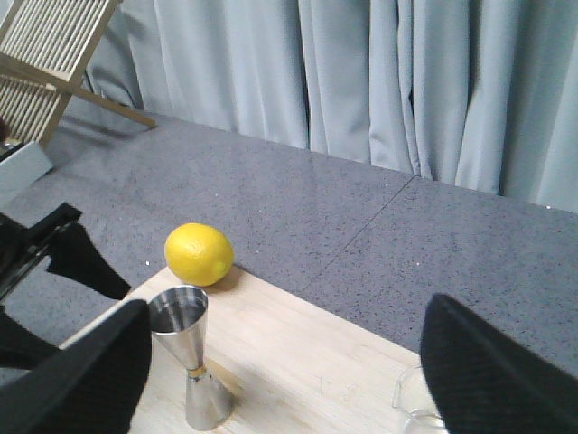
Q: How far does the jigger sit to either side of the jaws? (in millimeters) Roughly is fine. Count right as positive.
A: -82
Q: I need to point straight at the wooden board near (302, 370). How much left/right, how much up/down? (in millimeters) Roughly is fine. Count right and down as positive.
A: (11, 205)
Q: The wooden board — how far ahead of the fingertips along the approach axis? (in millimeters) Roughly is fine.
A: 222
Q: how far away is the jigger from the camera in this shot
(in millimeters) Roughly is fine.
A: 325
